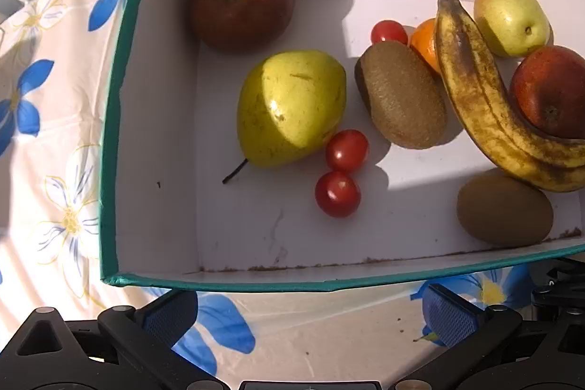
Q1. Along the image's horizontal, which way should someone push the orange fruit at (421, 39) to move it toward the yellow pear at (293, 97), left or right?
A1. left

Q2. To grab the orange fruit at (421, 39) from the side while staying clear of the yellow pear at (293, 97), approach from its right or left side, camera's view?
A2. right

